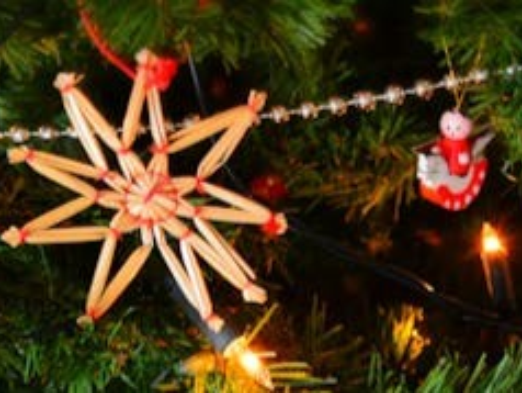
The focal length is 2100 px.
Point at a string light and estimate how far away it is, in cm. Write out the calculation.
Location: (496, 266)
Opposite edges: (485, 222), (509, 306)
Size in the image = √((509 − 485)² + (306 − 222)²) = 87 px
True size ≈ 3.5 cm
Distance = focal length × true size ÷ size in the image = 2100 × 3.5 ÷ 87 = 84.5 cm
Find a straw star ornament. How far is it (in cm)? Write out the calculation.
Location: (150, 194)
Opposite edges: (55, 86), (264, 290)
Size in the image = √((264 − 55)² + (290 − 86)²) = 292 px
True size ≈ 9.9 cm
Distance = focal length × true size ÷ size in the image = 2100 × 9.9 ÷ 292 = 71.2 cm
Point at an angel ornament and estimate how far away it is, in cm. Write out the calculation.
Location: (452, 163)
Opposite edges: (446, 209), (463, 115)
Size in the image = √((463 − 446)² + (209 − 115)²) = 96 px
True size ≈ 3.5 cm
Distance = focal length × true size ÷ size in the image = 2100 × 3.5 ÷ 96 = 76.6 cm
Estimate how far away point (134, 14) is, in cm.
65.7
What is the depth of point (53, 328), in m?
0.753
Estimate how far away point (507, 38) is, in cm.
70.5
